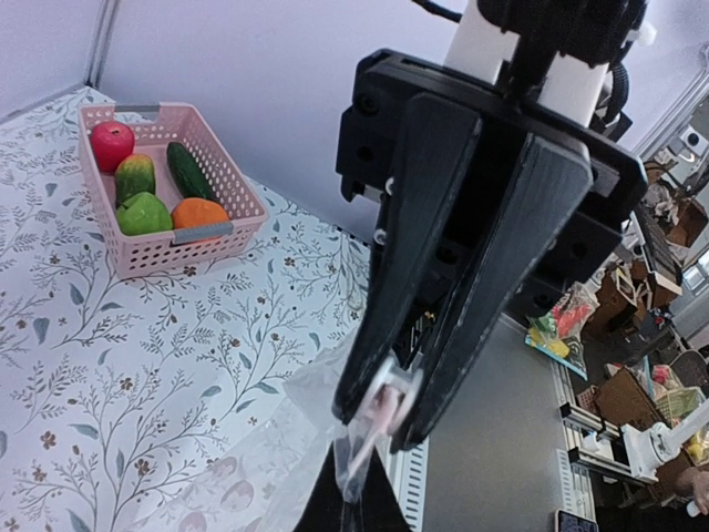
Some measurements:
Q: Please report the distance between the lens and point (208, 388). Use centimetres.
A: The camera sees point (208, 388) at a depth of 37.9cm.
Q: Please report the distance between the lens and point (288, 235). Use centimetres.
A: The camera sees point (288, 235) at a depth of 61.8cm.
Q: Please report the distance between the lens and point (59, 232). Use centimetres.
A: The camera sees point (59, 232) at a depth of 38.5cm.
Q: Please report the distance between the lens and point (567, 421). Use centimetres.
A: The camera sees point (567, 421) at a depth of 67.7cm.
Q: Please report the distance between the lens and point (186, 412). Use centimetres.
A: The camera sees point (186, 412) at a depth of 34.6cm.
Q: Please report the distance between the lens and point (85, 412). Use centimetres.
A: The camera sees point (85, 412) at a depth of 28.5cm.
